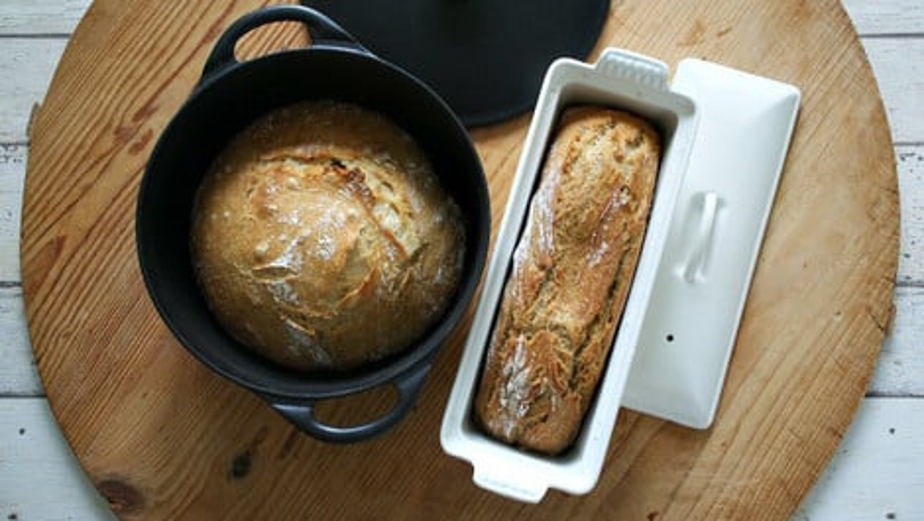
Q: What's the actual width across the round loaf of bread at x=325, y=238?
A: The width of the round loaf of bread at x=325, y=238 is 20 centimetres.
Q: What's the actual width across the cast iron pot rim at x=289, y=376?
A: The width of the cast iron pot rim at x=289, y=376 is 25 centimetres.
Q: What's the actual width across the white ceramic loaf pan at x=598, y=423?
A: The width of the white ceramic loaf pan at x=598, y=423 is 12 centimetres.
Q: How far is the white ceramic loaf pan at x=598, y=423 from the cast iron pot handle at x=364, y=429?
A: The cast iron pot handle at x=364, y=429 lies at a distance from the white ceramic loaf pan at x=598, y=423 of about 17 centimetres.
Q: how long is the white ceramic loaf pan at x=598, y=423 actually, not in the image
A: End to end, the white ceramic loaf pan at x=598, y=423 spans about 34 centimetres.
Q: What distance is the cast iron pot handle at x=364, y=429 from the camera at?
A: The camera sees the cast iron pot handle at x=364, y=429 at a depth of 93 centimetres.
